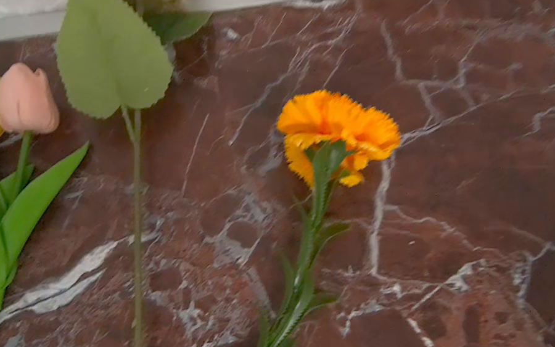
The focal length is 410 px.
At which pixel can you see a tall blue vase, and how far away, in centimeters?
Not in this picture
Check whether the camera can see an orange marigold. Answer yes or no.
Yes
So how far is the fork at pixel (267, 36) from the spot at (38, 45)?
Can't see any fork
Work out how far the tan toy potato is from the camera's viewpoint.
No tan toy potato in this image
